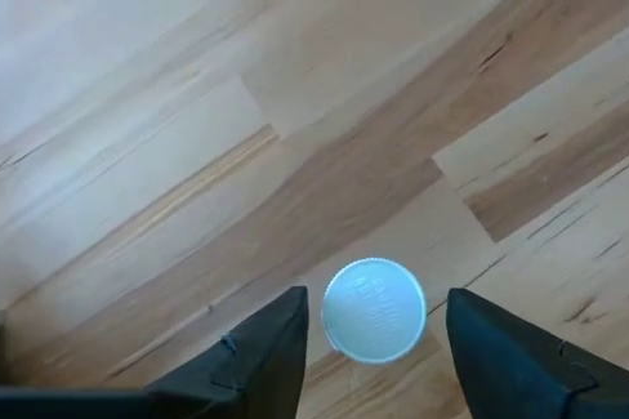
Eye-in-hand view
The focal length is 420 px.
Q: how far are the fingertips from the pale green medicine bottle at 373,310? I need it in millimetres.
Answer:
6 mm
